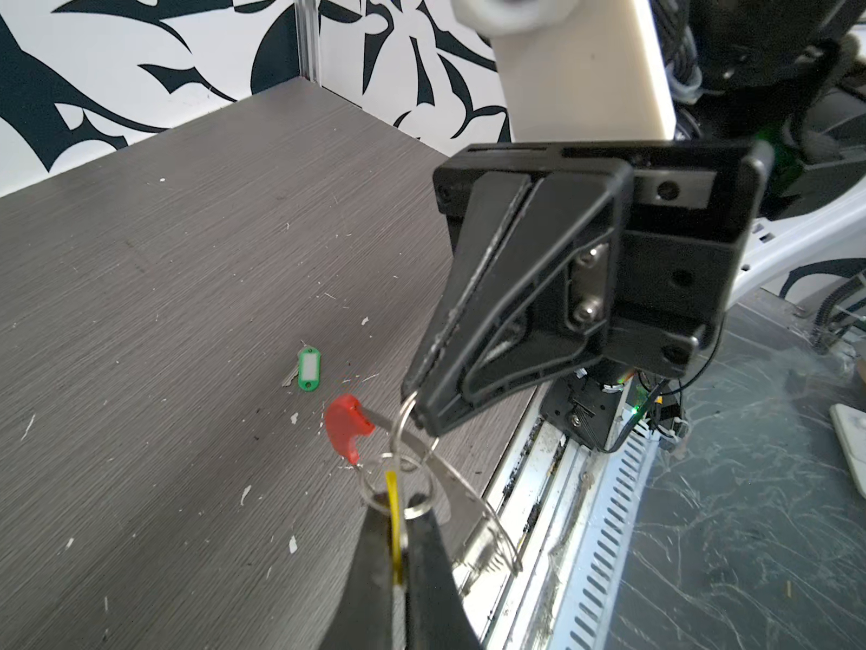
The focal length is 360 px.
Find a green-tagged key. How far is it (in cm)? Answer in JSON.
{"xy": [309, 369], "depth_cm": 40.2}
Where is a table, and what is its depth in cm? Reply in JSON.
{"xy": [87, 337], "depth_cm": 39.6}
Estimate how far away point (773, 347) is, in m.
0.50
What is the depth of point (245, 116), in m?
0.69
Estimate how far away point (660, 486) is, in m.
0.37
